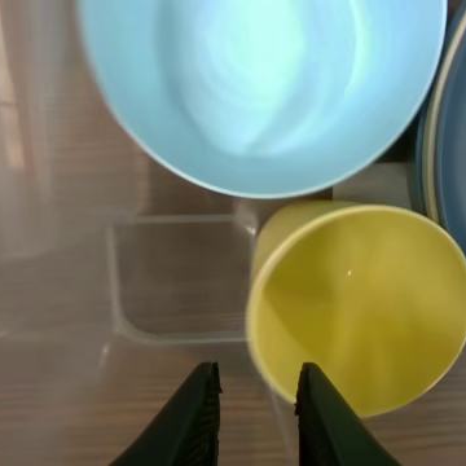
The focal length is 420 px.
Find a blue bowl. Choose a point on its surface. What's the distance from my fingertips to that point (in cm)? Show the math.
Where the fingertips would meet: pixel (258, 383), depth ≈ 9.5 cm
Blue bowl: pixel (266, 91), depth ≈ 18.2 cm
Ahead = object depth − fingertip depth = 18.2 − 9.5 = 8.7 cm
Right of the fingertips ≈ 0.2 cm
Down from the fingertips ≈ -9.6 cm
Total distance = √(ahead² + right² + down²) = √(8.7² + 0.2² + (-9.6)²) = 13.0 cm
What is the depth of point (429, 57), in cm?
14.3
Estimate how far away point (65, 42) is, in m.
0.194
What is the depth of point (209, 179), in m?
0.149
